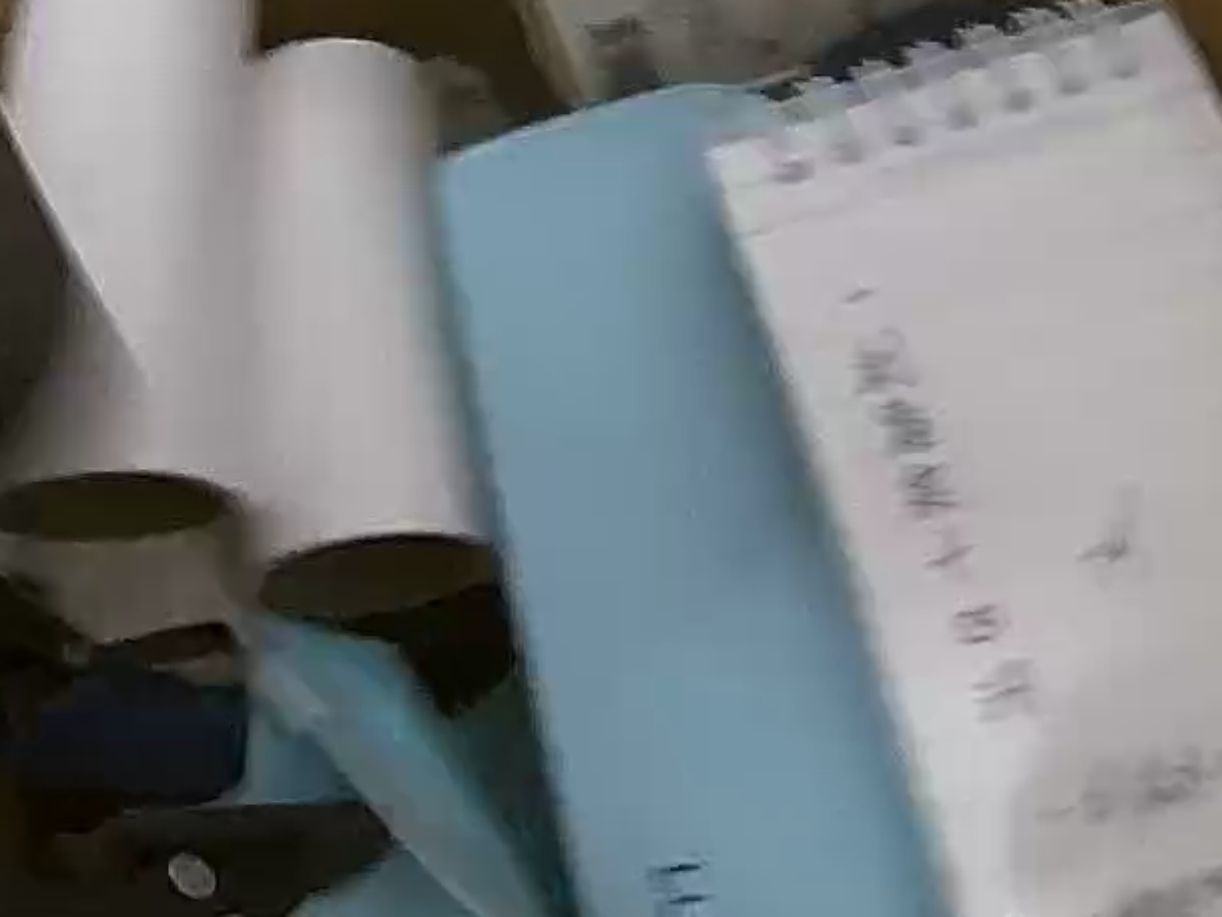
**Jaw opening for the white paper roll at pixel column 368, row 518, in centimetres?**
Roughly 2.8 centimeters.

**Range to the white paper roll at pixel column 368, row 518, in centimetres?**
The white paper roll at pixel column 368, row 518 sits about 16.7 centimeters away.

